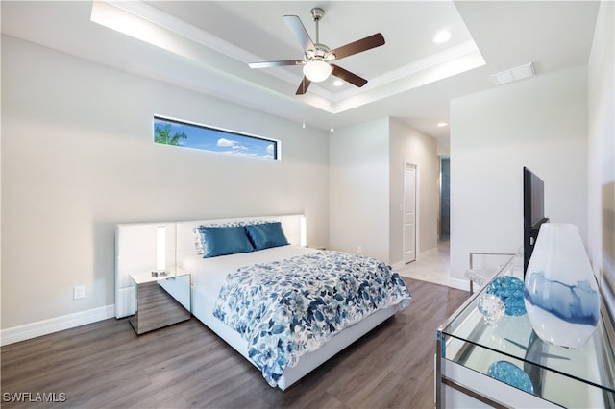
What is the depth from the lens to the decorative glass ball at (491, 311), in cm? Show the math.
Edges: (491, 294), (491, 324)
True span across the view: about 15.9 cm
Apparent span = 324 - 294 = 30 px
Focal length: about 250 px
Depth = focal length * true span / apparent span = 250 * 15.9 / 30 = 132.5 cm
